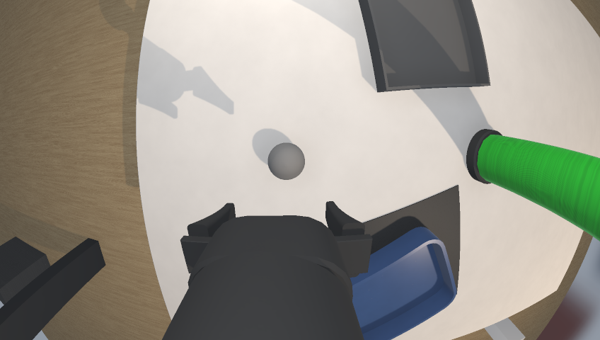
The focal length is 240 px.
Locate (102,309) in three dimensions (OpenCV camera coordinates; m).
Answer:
(-1.748, 1.235, 1.306)

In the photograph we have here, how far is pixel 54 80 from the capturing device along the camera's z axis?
2.909ft

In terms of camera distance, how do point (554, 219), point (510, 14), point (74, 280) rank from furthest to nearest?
point (74, 280) → point (554, 219) → point (510, 14)

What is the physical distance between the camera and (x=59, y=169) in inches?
40.36

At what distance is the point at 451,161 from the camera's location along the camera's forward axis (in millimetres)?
317

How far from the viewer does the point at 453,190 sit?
12.83 inches

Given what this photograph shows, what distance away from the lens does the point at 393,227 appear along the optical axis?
335 mm

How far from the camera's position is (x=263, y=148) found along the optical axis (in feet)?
0.999

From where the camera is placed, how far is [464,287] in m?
0.382

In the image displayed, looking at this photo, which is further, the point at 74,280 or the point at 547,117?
the point at 74,280

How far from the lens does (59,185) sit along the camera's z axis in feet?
3.445

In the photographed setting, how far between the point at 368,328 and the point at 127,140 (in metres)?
1.307

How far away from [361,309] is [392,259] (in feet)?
0.465

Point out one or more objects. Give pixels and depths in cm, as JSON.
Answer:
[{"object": "tray", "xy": [403, 285], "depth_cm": 36.0}, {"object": "ball", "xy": [286, 161], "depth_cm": 26.4}]

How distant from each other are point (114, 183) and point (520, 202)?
1.688m

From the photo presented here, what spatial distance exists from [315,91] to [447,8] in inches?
10.29

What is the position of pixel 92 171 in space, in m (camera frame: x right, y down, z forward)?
(-1.250, 0.006, 1.040)

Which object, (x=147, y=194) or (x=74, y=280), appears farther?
(x=74, y=280)
